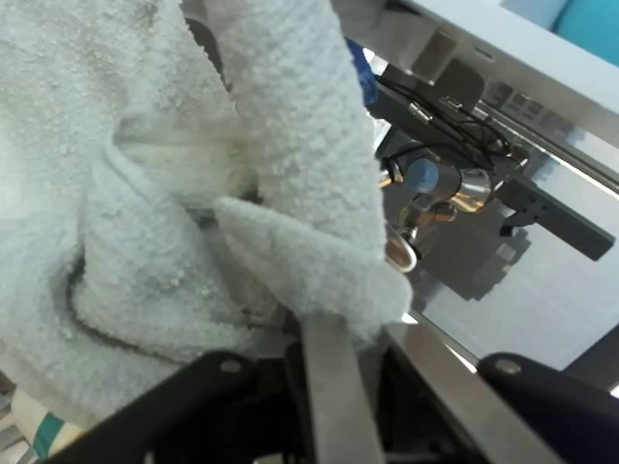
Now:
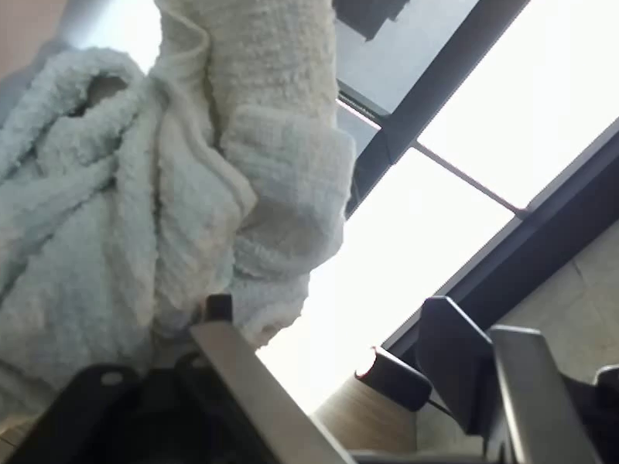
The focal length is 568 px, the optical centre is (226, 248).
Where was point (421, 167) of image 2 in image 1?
out of view
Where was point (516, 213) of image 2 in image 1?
out of view
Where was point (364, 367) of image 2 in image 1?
out of view
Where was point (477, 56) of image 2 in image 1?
out of view
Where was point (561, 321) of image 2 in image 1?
out of view
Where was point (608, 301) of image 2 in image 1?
out of view
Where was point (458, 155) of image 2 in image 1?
out of view
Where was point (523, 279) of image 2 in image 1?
out of view
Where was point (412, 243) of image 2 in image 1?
out of view
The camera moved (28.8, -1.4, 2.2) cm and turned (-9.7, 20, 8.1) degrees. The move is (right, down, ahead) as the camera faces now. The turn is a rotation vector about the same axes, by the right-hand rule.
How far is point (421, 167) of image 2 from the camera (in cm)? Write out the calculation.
Same point in image 1: out of view, so can't triangulate
Depth by eye ≈ 315.7 cm
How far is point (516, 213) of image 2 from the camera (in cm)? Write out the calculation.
Same point in image 1: out of view, so can't triangulate
Depth by eye ≈ 312.7 cm
